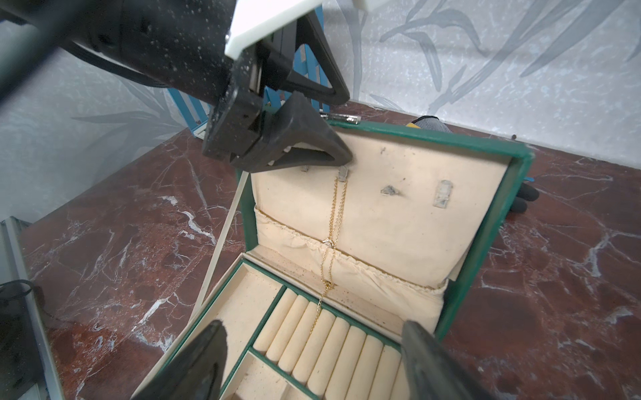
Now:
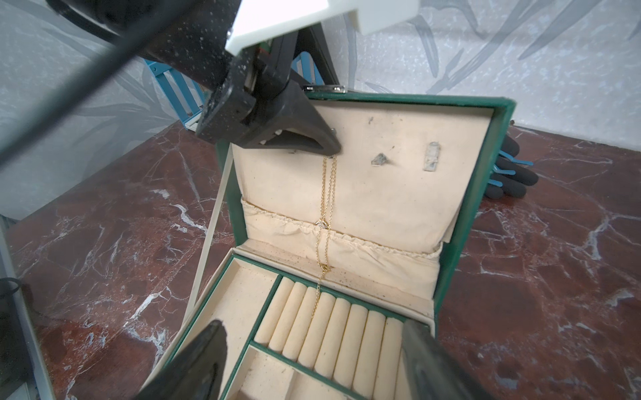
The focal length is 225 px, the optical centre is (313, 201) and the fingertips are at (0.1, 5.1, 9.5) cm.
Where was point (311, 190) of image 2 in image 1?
[321, 209]
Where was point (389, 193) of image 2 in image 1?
[397, 223]
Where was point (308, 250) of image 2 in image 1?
[314, 265]
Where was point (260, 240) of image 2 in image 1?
[269, 247]
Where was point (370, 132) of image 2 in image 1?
[382, 161]
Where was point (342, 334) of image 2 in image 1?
[338, 354]
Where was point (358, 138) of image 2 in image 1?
[369, 166]
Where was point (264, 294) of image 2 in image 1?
[268, 302]
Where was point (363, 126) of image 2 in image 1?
[375, 155]
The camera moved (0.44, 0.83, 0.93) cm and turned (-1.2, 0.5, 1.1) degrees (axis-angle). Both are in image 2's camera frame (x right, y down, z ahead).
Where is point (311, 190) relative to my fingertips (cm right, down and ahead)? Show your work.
Match in image 1: (321, 209)
Lens distortion: small, but non-square pixels can throw off triangulation
Depth: about 22.0 cm
Right of the camera = (x - centre x) * depth / focal length = (311 - 313) * 22.0 / 225 = -0.2 cm
Down from the camera = (y - centre y) * depth / focal length = (190 - 201) * 22.0 / 225 = -1.1 cm
From the fingertips = (right, down, depth) - fingertips = (-0.2, -1.1, 22.0) - (0.1, 5.1, 9.5) = (-0.3, -6.2, 12.5) cm
Is that point where the fingertips would close? no
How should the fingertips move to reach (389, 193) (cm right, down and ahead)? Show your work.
Match in image 1: (397, 223)
Lens distortion: small, but non-square pixels can throw off triangulation
Depth: about 18.7 cm
Right of the camera = (x - centre x) * depth / focal length = (389 - 313) * 18.7 / 225 = 6.3 cm
Down from the camera = (y - centre y) * depth / focal length = (193 - 201) * 18.7 / 225 = -0.7 cm
From the fingertips = (right, down, depth) - fingertips = (6.3, -0.7, 18.7) - (0.1, 5.1, 9.5) = (6.2, -5.8, 9.2) cm
Is that point where the fingertips would close? no
